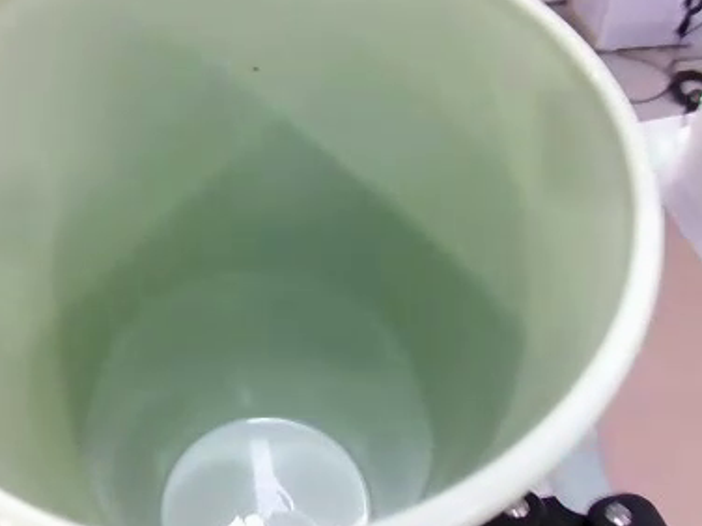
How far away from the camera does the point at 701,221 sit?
59.2cm

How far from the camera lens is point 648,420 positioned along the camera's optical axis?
0.341 meters

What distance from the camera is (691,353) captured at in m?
0.365

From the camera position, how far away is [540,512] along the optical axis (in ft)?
0.331

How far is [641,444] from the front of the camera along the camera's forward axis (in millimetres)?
333

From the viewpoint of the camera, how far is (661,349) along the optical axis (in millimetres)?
368

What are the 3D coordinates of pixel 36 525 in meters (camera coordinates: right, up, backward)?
(-0.028, -0.024, -0.053)

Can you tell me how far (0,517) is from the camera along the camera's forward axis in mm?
53

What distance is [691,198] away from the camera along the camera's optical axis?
0.597 meters

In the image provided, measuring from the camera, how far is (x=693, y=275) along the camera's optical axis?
1.308 ft
